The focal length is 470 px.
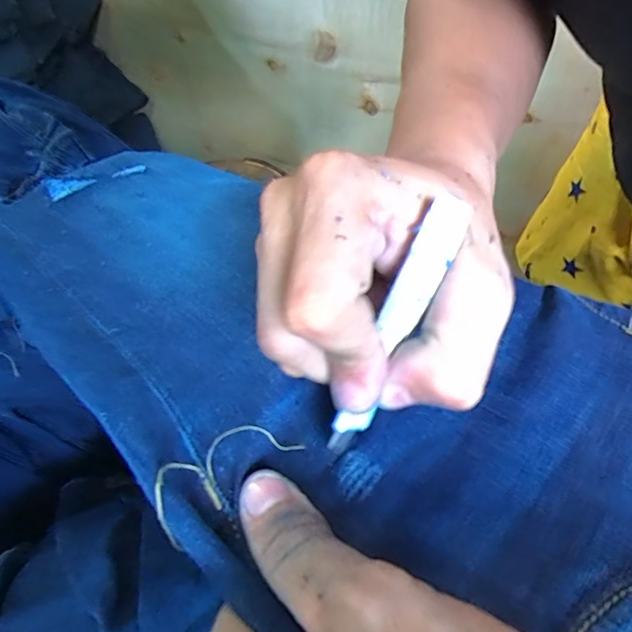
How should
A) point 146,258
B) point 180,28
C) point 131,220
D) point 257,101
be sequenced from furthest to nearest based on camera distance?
point 257,101, point 180,28, point 131,220, point 146,258

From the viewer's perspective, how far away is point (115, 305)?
220mm

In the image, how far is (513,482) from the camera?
152mm

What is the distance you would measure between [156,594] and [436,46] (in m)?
0.371

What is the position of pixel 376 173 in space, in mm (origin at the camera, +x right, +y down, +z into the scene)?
(19, -45, 147)

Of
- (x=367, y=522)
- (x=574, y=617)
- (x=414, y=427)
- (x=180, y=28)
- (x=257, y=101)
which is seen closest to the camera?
(x=574, y=617)

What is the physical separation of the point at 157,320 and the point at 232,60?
3.388 ft

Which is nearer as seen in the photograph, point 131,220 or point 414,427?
point 414,427

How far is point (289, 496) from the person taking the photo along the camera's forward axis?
148mm

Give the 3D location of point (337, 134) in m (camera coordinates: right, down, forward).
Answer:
(0.050, -0.416, 1.068)

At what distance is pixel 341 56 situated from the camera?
38.21 inches

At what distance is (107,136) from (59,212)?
52.4cm

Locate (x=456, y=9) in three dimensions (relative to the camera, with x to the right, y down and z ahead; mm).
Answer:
(85, -185, 282)

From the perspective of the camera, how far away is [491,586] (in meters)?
0.127

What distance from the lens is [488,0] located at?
0.279 meters

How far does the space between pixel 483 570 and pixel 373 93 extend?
3.431 feet

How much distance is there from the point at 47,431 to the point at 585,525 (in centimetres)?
61.8

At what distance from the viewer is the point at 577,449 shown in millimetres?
160

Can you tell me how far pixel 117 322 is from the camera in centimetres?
21.2

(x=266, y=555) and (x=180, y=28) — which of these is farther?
(x=180, y=28)

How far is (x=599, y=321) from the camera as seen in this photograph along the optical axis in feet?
0.676

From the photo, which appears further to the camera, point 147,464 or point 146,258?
point 146,258

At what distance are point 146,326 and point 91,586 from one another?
0.740 ft
